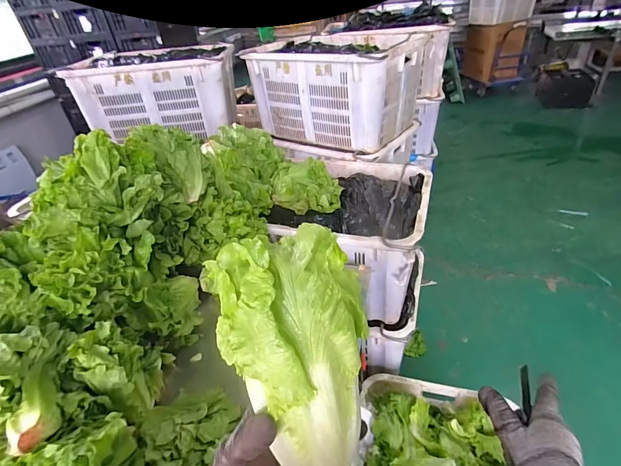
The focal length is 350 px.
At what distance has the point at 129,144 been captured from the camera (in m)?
0.864

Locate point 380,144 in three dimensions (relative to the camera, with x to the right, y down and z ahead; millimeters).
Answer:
(272, -346, 1368)

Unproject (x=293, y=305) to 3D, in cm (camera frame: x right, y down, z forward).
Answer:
(-1.3, 5.7, 27.6)

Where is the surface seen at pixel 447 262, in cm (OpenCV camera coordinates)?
(86.2, 18.6, 222.0)

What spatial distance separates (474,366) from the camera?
1.691 metres

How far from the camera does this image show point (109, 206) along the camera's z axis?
68.7cm

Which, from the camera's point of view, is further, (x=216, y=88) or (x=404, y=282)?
(x=216, y=88)

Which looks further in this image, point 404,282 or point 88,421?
point 404,282

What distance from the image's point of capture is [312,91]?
1.388 m

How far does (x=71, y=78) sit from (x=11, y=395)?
1486mm

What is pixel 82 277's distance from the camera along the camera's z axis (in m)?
0.626

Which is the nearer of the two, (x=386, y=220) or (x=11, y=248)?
(x=11, y=248)

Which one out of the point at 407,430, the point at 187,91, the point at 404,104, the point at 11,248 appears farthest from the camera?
the point at 187,91

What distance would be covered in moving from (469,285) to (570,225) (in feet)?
3.047

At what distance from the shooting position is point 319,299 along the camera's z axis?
276 mm

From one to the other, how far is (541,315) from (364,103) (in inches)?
53.58

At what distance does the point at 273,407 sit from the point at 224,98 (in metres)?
1.569

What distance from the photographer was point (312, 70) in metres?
1.337

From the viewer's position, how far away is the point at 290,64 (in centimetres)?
138.9

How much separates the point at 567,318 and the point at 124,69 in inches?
92.13

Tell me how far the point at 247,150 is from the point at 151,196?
0.479 m

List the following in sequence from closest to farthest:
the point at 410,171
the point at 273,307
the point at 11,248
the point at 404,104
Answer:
the point at 273,307
the point at 11,248
the point at 410,171
the point at 404,104

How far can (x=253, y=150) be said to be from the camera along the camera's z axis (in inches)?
45.37
